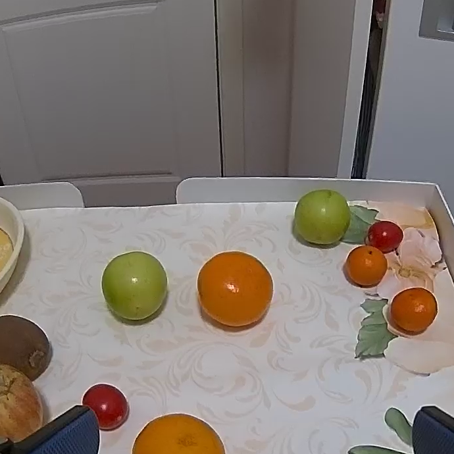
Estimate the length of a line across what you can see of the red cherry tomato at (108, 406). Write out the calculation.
Real span ≈ 3.4 cm
Edge pixels: (94, 385), (121, 424)
Span in the image = √((121 − 94)² + (424 − 385)²) = 47 px
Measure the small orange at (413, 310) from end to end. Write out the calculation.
Real span ≈ 4.0 cm
Edge pixels: (389, 310), (437, 310)
Span in the image = 437 − 389 = 48 px
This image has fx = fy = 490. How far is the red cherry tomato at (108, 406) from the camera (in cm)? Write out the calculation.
Distance from the camera = focal length × real span / span in the image = 490 × 3.4 / 47 = 35.4 cm
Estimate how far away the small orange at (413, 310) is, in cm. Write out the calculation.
Distance from the camera = focal length × real span / span in the image = 490 × 4.0 / 48 = 40.8 cm
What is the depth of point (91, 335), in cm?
39.8
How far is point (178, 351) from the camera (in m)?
0.387
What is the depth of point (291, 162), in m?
1.383
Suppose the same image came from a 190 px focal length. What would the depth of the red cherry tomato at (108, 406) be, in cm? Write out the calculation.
Distance from the camera = focal length × real span / span in the image = 190 × 3.4 / 47 = 13.7 cm
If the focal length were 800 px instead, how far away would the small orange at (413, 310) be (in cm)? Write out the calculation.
Distance from the camera = focal length × real span / span in the image = 800 × 4.0 / 48 = 66.7 cm
